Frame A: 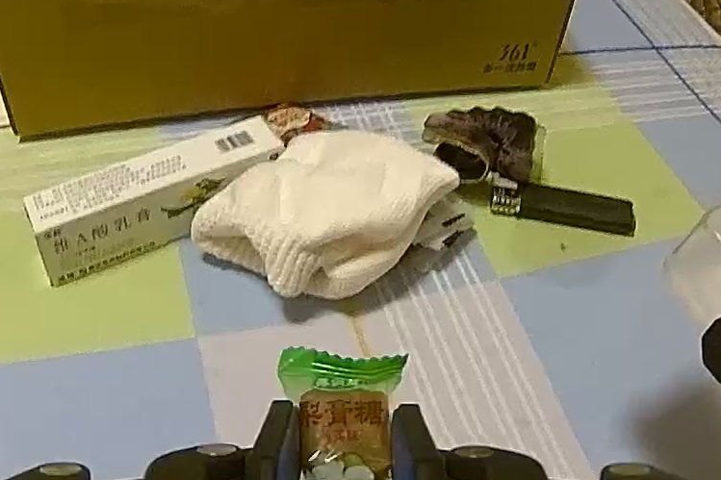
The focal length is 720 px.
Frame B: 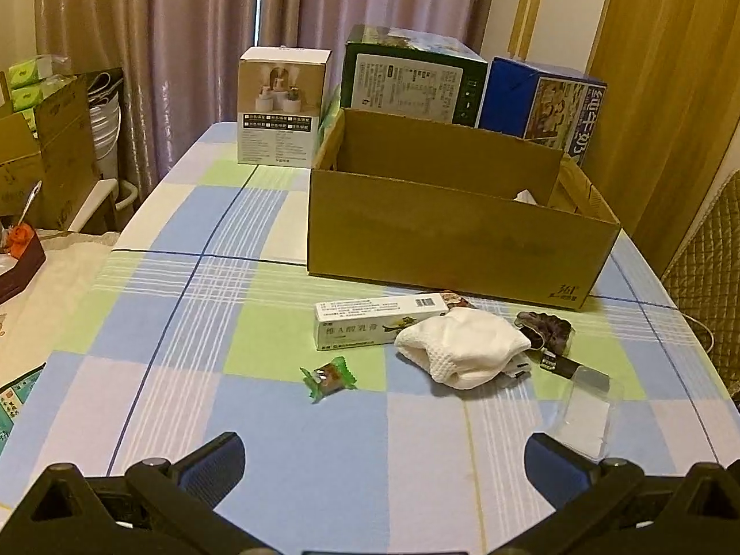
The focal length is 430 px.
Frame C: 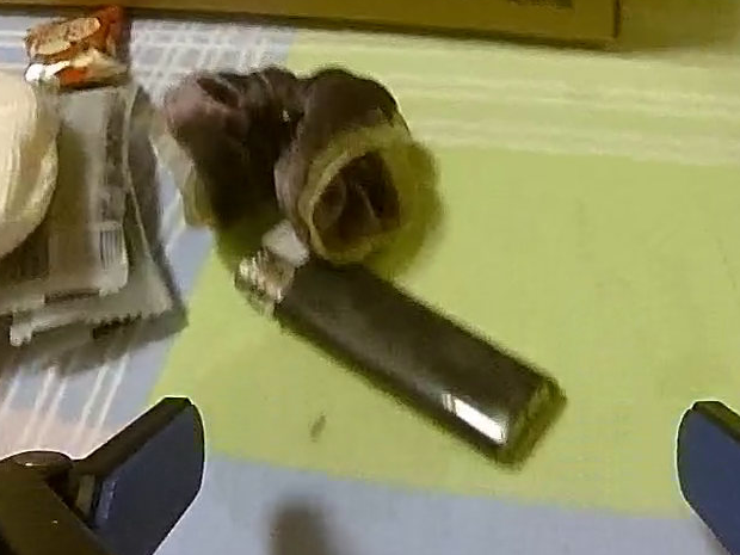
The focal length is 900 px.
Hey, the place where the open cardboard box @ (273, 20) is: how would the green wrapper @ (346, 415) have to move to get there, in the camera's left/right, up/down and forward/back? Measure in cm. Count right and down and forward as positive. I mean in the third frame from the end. -4.0, -15.7, 22.2
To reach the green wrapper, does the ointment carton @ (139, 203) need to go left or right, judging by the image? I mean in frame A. right
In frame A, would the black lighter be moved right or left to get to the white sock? left
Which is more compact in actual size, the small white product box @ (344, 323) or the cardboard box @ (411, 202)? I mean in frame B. small white product box
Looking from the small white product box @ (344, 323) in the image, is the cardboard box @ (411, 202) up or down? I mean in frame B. up
